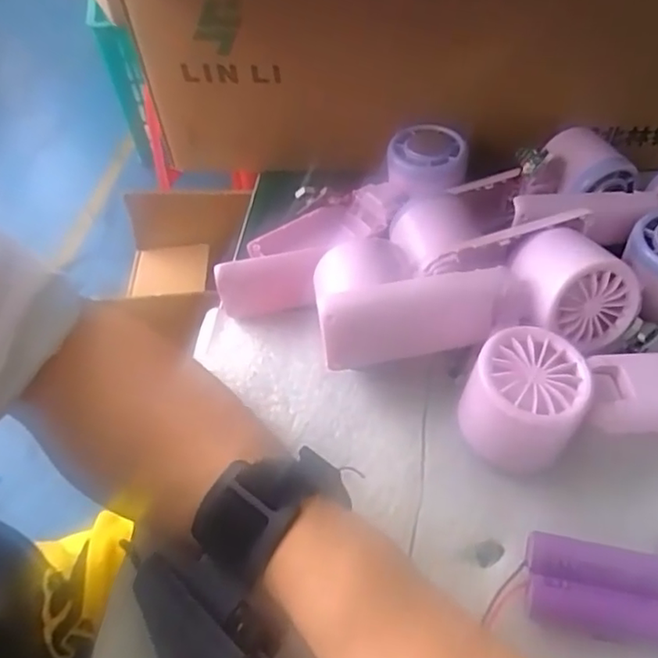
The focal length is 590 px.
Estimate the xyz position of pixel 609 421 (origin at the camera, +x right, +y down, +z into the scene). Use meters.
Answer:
(0.137, 0.045, 0.279)

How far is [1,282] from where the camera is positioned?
0.280m

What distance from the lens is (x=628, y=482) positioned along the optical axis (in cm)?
28.6

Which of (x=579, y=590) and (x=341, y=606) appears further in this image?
(x=579, y=590)

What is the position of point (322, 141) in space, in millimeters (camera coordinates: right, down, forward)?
(-4, -144, 444)

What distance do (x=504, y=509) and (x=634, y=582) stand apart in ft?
0.205

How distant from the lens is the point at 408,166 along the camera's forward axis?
39.0 cm

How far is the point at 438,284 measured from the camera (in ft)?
0.965

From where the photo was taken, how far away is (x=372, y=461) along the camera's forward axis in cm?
30.5

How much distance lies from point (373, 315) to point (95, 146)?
209.7 cm

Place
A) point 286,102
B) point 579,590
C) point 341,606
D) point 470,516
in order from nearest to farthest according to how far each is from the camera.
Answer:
point 341,606 < point 579,590 < point 470,516 < point 286,102

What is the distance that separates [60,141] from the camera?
2129mm

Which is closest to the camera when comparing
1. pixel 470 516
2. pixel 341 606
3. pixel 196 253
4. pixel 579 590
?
pixel 341 606

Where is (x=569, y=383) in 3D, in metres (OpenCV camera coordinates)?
(0.112, 0.025, 0.267)

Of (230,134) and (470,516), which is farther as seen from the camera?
(230,134)

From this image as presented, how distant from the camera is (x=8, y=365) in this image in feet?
0.952

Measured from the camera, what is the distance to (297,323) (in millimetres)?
363

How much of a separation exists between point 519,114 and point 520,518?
29.8cm

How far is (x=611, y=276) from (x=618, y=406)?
6.6cm

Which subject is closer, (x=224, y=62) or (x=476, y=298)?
(x=476, y=298)

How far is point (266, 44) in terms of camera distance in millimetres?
380

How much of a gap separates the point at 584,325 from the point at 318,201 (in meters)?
0.192

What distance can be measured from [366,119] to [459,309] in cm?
20.9
